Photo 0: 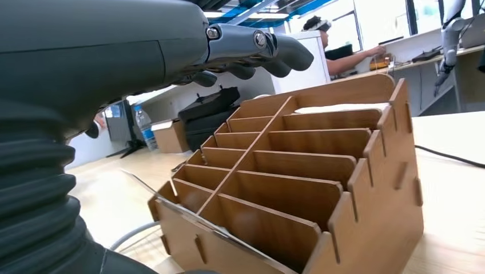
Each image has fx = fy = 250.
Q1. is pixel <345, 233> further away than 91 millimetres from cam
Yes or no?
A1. Yes.

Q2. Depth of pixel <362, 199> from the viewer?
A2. 140 millimetres.

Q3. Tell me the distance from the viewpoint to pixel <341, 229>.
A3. 125 millimetres.

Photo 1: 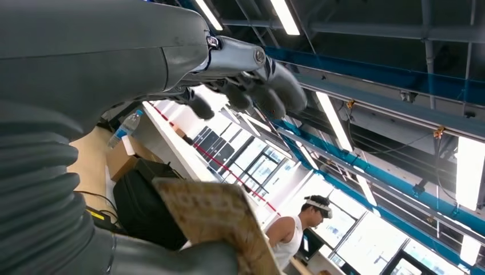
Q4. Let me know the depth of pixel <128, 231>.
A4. 646 millimetres.

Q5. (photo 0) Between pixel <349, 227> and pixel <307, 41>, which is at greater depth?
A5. Pixel <307, 41>.

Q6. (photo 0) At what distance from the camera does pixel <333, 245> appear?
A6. 120 millimetres.

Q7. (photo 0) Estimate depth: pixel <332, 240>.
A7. 121 millimetres.

